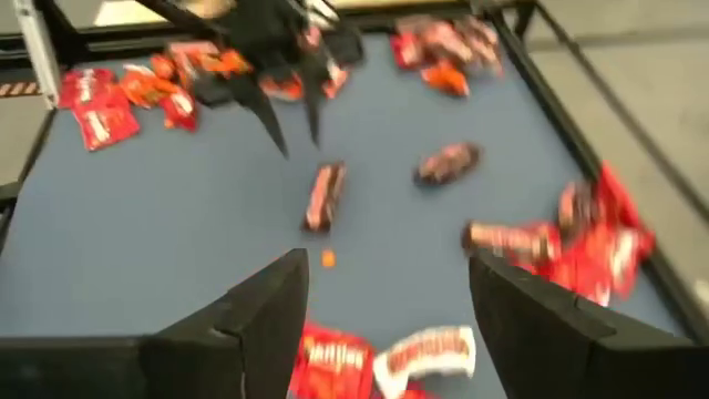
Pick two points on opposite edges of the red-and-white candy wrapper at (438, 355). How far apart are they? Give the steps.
Real size ≈ 9.7 cm
Edge pixels: (374, 374), (474, 345)
Size in pixels = √((474 - 374)² + (374 - 345)²) = 104 px
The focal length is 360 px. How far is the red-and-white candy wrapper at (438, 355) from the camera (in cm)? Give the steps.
Distance from the camera = focal length · real size / size in pixels = 360 · 9.7 / 104 = 33.6 cm
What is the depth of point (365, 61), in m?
0.596
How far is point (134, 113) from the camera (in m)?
0.527
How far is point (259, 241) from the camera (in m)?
0.416
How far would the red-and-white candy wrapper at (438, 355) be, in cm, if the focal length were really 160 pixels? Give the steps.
Distance from the camera = focal length · real size / size in pixels = 160 · 9.7 / 104 = 14.9 cm
